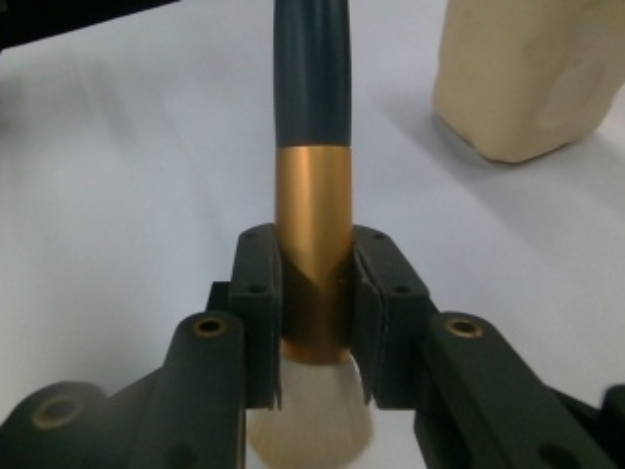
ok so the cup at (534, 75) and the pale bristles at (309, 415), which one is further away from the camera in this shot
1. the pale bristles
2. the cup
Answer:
2
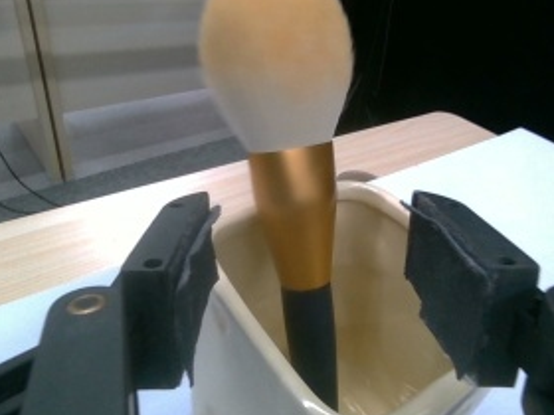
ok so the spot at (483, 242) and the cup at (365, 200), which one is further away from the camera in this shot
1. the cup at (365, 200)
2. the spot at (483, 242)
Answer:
1
